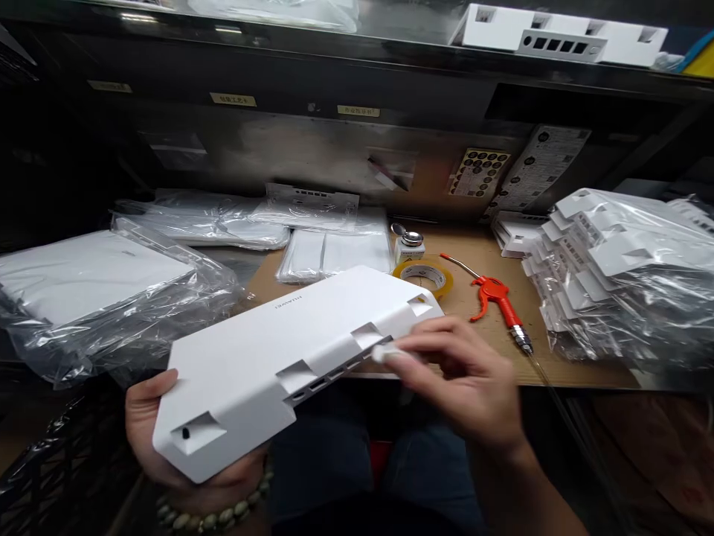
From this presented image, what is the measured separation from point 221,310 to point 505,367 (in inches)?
15.42

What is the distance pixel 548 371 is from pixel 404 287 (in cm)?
31.9

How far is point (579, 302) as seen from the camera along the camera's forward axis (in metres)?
0.292

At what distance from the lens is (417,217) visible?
24.74 inches

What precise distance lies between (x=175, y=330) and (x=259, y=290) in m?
0.143

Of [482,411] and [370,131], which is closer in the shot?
[482,411]

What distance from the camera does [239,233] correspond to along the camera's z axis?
0.517 m

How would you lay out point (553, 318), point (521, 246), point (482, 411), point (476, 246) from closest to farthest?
point (482, 411) < point (553, 318) < point (521, 246) < point (476, 246)

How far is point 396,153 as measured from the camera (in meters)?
0.503

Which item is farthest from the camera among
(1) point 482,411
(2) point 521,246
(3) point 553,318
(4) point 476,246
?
(4) point 476,246

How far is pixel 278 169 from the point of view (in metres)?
0.720

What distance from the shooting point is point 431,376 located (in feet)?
0.479

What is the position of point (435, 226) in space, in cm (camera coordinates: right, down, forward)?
(22.5, -15.6, 63.1)

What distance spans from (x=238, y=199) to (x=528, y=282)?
71.3 cm

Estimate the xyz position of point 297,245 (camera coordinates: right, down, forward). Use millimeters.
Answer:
(-120, -62, 509)

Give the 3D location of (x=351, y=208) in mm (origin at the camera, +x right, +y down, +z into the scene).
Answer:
(-9, -202, 607)

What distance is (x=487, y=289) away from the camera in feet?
1.378

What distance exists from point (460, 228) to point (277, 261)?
485mm

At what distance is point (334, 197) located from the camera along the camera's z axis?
0.604 metres

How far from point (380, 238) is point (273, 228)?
9.02 inches

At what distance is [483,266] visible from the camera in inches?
19.40

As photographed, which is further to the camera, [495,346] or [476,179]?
[476,179]

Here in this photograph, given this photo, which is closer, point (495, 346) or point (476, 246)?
point (495, 346)
